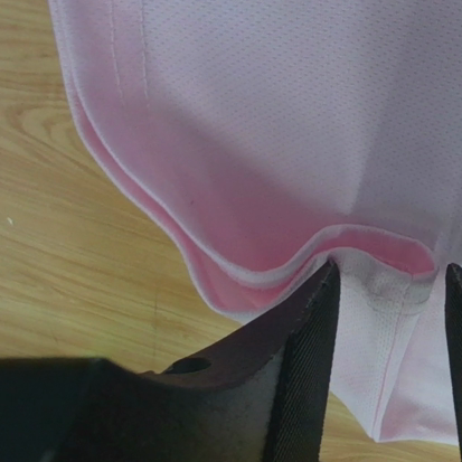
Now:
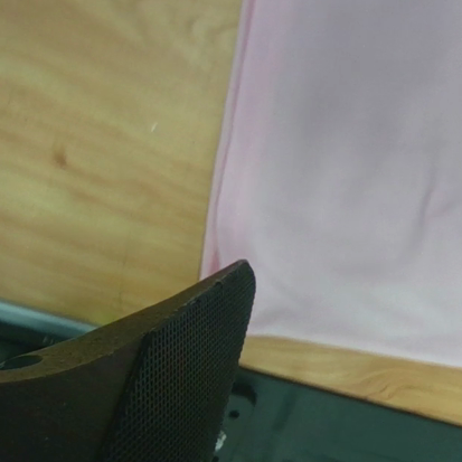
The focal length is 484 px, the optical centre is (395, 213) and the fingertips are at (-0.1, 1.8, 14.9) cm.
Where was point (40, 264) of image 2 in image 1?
out of view
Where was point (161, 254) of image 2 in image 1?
[84, 335]
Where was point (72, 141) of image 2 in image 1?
out of view
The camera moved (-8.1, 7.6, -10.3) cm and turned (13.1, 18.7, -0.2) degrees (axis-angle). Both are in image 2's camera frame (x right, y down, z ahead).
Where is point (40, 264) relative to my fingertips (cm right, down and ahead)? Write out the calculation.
Same point in image 1: out of view, so can't triangulate
Estimated depth ~ 24.1 cm
Right of the camera ~ -17.9 cm
Down from the camera ~ 2.6 cm
Offset = (right, down, depth) - fingertips = (-17.9, 2.6, 24.1) - (-0.1, 1.8, 14.9) = (-17.8, 0.8, 9.2) cm
Would closing now pinch that exact spot? no
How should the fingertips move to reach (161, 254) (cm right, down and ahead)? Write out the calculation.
Same point in image 1: (84, 335)
Lens distortion: small
Corrected for the turn = (84, 335) rotated by (-13.1, -18.7, 0.2) degrees = (-277, 536)
Parallax in x = -277 - 161 = -438 px
Pixels from centre = -277 - 395 = -672 px
Depth = (focal length * move right - pixels from centre * move ahead) / parallax = (484 * (-8.1) - (-672) * (-10.3)) / (-438) = (-3920.4 - 6921.6) / (-438) = -10842 / (-438) = 24.8 cm
Right of the camera = (x - centre x) * depth / focal length = (161 - 395) * 24.8 / 484 = -12.0 cm
Down from the camera = (y - centre y) * depth / focal length = (254 - 213) * 24.8 / 484 = 2.1 cm
Offset = (right, down, depth) - fingertips = (-12.0, 2.1, 24.8) - (-0.1, 1.8, 14.9) = (-11.9, 0.3, 9.9) cm
Would closing now pinch that exact spot? no
